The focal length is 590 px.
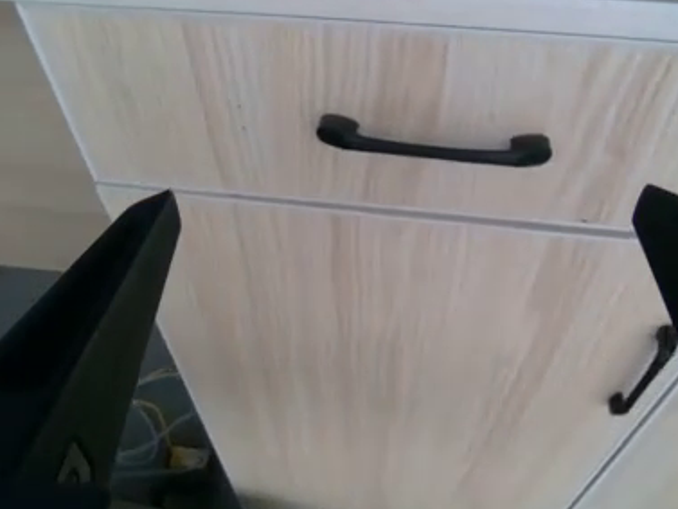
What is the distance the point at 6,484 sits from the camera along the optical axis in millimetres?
64

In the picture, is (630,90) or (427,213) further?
(427,213)

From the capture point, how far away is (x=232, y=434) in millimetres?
738

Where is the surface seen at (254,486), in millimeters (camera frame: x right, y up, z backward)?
(-120, -333, -870)

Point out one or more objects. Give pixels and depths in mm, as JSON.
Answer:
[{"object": "drawer", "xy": [436, 142], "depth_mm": 352}]

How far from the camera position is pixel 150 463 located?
43.82 inches

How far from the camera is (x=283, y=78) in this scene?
0.33 m

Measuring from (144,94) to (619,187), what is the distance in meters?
0.30

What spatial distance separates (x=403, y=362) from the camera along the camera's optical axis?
55.9 centimetres

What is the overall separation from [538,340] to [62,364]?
0.48m

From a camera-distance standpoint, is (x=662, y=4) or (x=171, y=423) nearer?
(x=662, y=4)

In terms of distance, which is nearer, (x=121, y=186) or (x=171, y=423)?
(x=121, y=186)

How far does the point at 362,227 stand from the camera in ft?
1.42

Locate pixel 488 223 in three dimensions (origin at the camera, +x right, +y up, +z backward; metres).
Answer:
(0.105, 0.022, -0.412)

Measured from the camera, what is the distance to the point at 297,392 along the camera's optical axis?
2.076 ft

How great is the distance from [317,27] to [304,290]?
25.3 cm

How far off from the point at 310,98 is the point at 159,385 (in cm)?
98.2

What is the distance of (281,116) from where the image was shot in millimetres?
352
